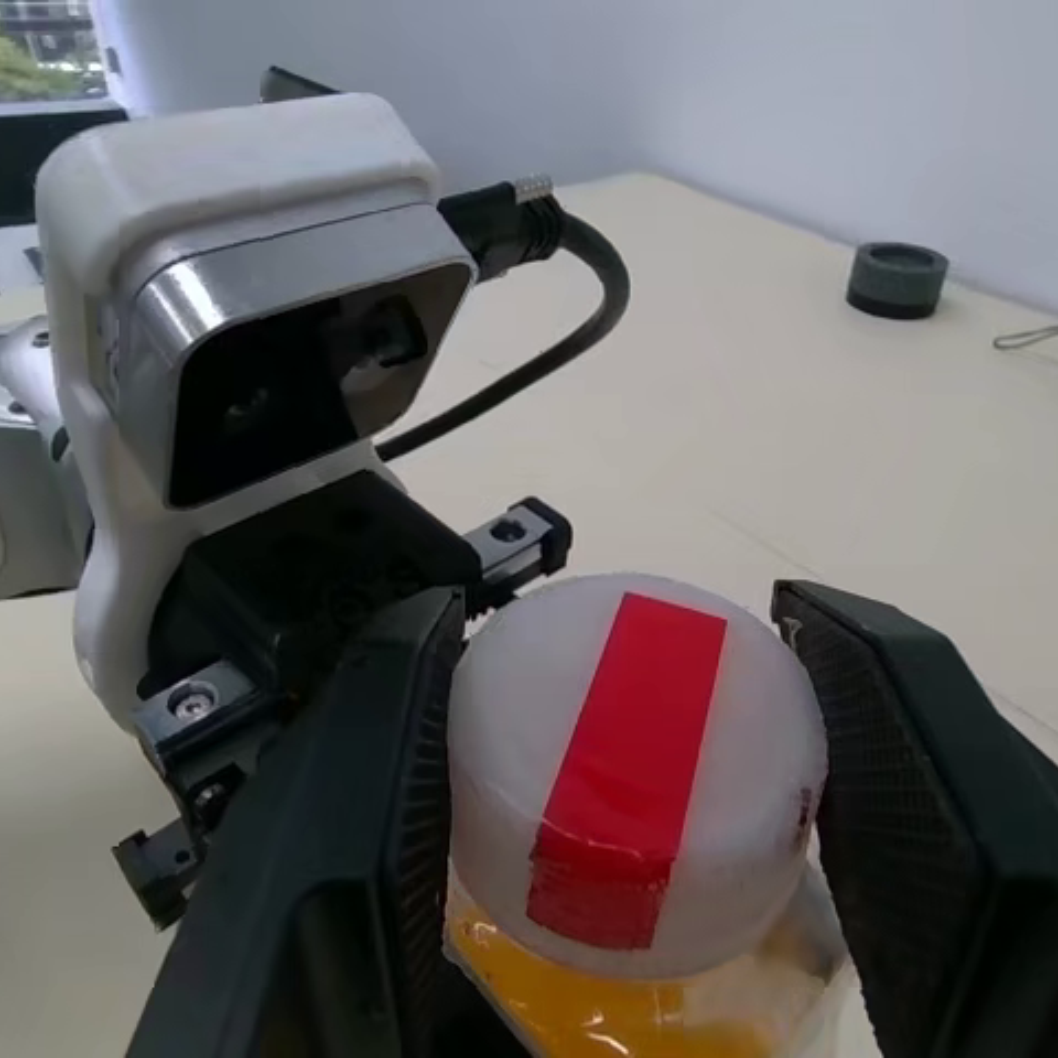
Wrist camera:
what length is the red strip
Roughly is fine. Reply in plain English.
The actual length of the red strip is close to 3 centimetres.
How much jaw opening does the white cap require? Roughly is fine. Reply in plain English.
The real width of the white cap is roughly 3 centimetres.
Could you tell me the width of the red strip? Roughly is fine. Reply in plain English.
The red strip is roughly 1 centimetre across.
